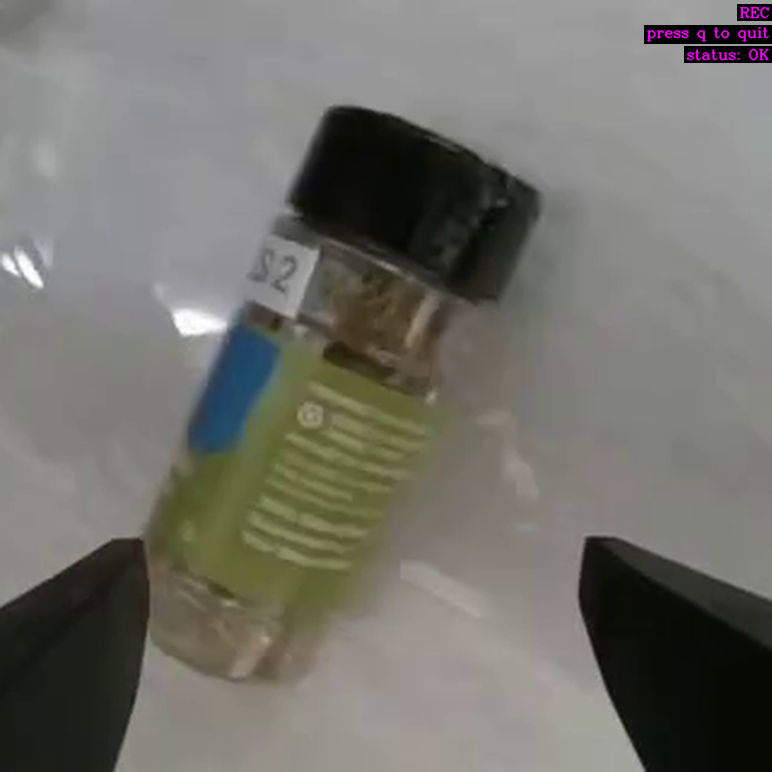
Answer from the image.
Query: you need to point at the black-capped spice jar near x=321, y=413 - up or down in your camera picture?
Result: up
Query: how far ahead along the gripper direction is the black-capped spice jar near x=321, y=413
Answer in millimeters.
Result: 35
